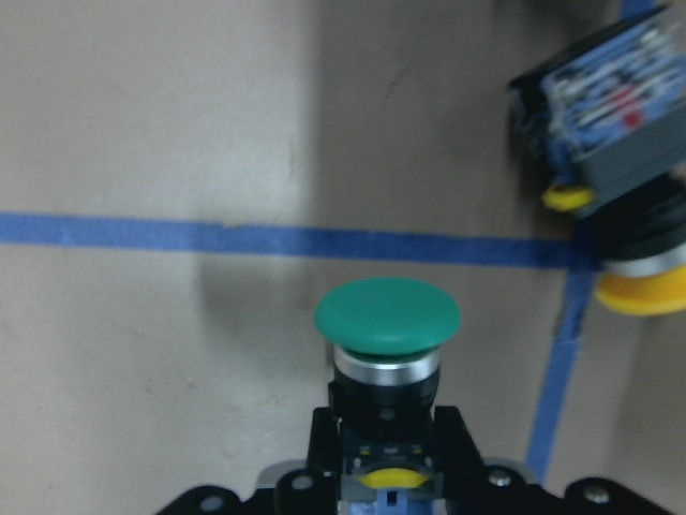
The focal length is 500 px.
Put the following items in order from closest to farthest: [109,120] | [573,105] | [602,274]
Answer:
[573,105]
[109,120]
[602,274]

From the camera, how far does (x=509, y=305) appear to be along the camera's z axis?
174mm

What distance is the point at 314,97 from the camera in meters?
0.149

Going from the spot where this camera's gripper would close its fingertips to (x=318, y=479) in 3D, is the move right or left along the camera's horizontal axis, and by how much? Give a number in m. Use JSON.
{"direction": "left", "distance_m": 0.019}

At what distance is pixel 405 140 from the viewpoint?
15.4 cm

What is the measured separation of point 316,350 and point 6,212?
108mm

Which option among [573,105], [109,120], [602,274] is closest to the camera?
[573,105]

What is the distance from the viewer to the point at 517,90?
0.147m

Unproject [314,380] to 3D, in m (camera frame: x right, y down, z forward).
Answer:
(-0.011, 0.043, 0.178)

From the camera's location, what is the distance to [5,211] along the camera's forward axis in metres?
0.154

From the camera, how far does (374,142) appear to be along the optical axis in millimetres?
154

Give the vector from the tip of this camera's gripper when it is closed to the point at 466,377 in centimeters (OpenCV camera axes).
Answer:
(3.2, -1.5, 2.1)

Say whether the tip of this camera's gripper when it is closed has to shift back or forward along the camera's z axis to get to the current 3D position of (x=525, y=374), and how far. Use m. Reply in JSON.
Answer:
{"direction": "forward", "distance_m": 0.023}

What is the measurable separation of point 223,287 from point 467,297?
0.273 feet

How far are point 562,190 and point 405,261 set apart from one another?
0.172ft

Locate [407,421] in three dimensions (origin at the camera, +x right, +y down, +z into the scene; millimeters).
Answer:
(16, 42, 130)

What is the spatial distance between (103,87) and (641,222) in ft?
0.518

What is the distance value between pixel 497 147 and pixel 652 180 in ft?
0.144

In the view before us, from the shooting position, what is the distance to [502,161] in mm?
158

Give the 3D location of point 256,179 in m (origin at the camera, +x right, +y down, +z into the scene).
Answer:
(-0.028, -0.025, 0.156)

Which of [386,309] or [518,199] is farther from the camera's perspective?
[518,199]

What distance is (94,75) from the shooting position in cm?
14.4

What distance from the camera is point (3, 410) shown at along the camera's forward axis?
0.573 ft

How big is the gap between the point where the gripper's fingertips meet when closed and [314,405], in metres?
0.032

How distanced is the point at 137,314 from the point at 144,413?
38 millimetres

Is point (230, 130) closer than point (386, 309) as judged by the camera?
No
